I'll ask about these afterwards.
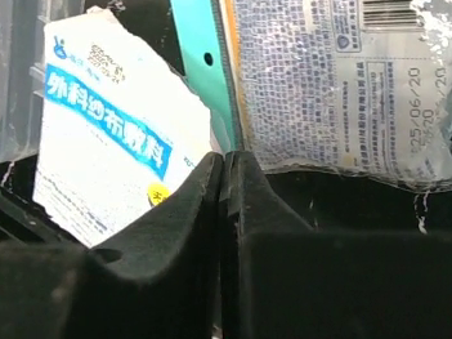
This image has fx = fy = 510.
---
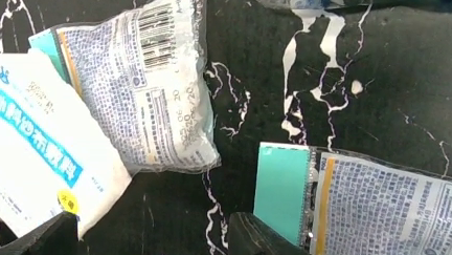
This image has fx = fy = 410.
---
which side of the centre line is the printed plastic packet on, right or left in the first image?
right
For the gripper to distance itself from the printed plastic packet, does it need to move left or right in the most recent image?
right
